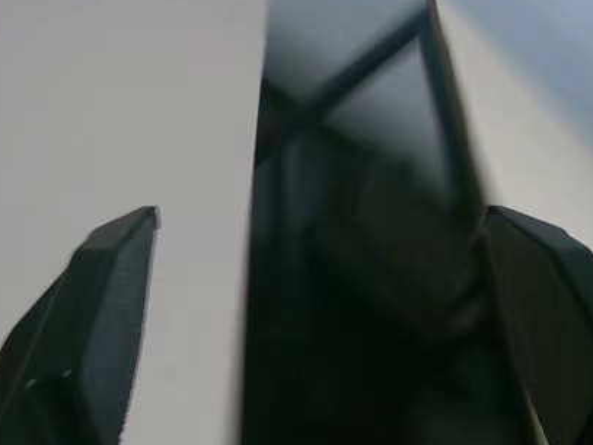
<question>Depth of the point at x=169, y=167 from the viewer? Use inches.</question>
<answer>15.5 in</answer>
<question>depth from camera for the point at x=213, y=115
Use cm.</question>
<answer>44.6 cm</answer>
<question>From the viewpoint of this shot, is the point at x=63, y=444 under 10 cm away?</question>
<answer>Yes</answer>
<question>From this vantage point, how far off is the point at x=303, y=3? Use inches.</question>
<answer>39.0 in</answer>
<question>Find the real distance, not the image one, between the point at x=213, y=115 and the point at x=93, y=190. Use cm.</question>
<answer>13.3 cm</answer>
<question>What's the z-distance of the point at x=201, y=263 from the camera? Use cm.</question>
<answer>38.3 cm</answer>
